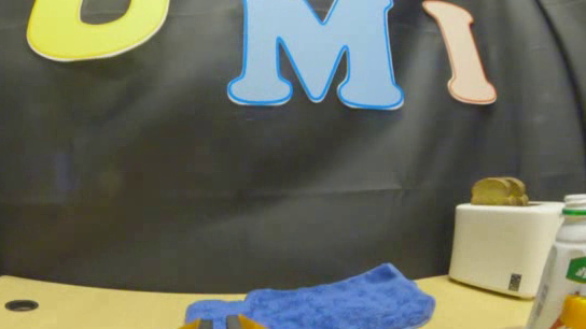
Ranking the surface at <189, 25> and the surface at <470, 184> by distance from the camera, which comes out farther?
surface at <470, 184>
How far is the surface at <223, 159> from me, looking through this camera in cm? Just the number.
58.7
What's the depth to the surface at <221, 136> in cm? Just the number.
58.7
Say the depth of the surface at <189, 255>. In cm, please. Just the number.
57.3
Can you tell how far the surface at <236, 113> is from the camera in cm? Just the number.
59.4
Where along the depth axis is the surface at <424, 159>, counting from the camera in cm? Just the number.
68.7
